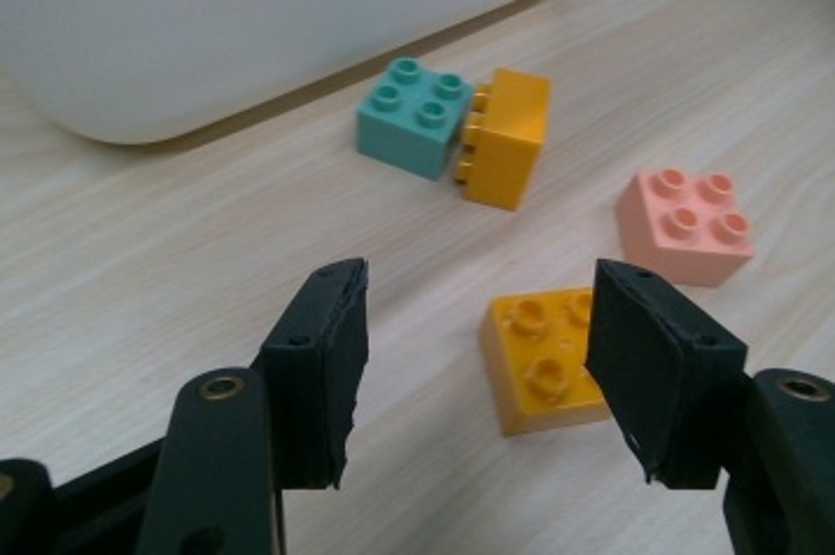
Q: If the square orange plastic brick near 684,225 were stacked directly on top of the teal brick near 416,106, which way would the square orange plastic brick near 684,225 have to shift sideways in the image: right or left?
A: Left
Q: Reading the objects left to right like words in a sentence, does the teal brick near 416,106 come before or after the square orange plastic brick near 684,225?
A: Before
